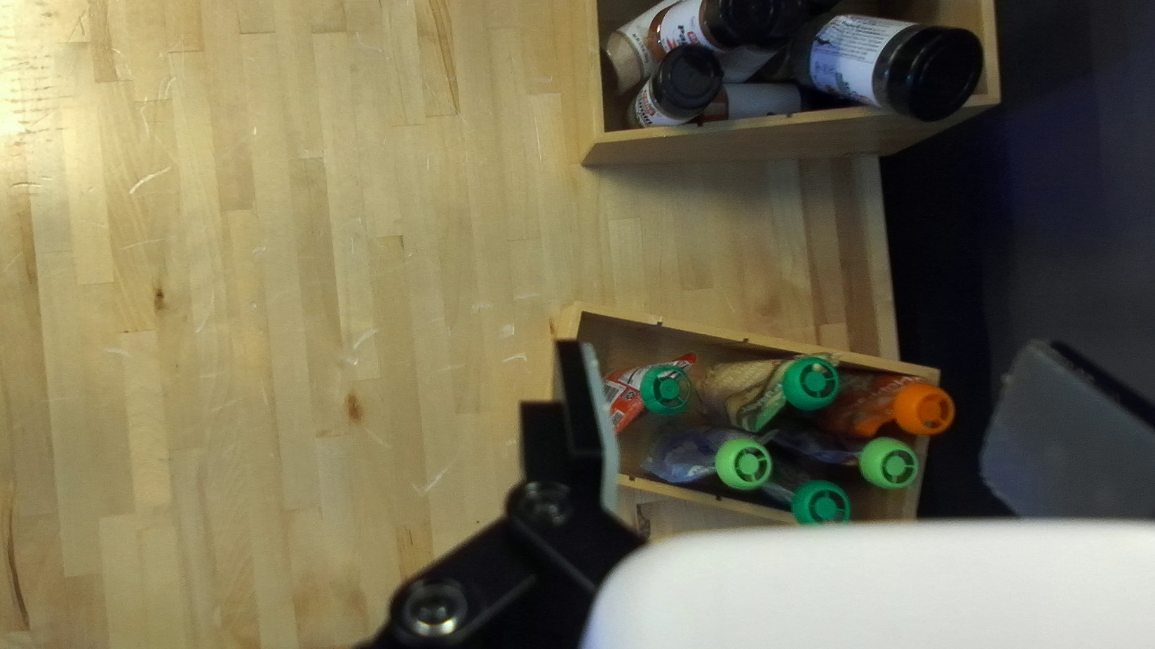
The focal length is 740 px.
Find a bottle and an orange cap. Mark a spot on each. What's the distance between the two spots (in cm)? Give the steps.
Bottle: at (900, 66), depth ≈ 45.4 cm
Orange cap: at (923, 406), depth ≈ 45.0 cm
Gap across the image ≈ 21.0 cm
Depth gap = 45.4 - 45.0 = 0.4 cm
Distance = sqrt(gap across the image^2 + depth gap^2) = sqrt(21.0^2 + 0.4^2) = 21.0 cm
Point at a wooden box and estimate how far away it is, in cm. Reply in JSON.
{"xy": [634, 337], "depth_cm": 60.3}
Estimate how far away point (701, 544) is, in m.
0.093
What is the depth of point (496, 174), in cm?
60.3
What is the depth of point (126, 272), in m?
0.577
